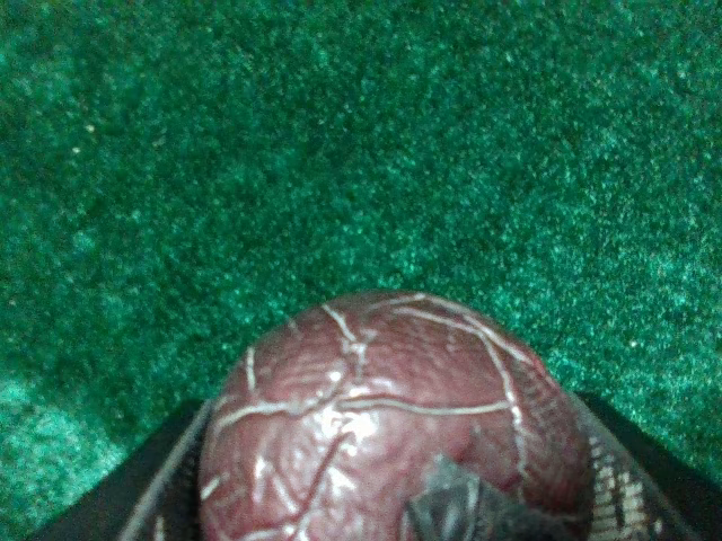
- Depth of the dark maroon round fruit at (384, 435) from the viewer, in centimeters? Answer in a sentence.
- The distance between the lens and the dark maroon round fruit at (384, 435) is 8.0 cm.
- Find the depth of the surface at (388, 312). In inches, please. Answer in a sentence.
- The surface at (388, 312) appears at a camera distance of 3.6 in.
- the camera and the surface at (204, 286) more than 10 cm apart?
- Yes
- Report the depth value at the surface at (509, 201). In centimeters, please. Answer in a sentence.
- The distance from the camera to the surface at (509, 201) is 13.5 cm.
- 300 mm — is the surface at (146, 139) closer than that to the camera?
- Yes
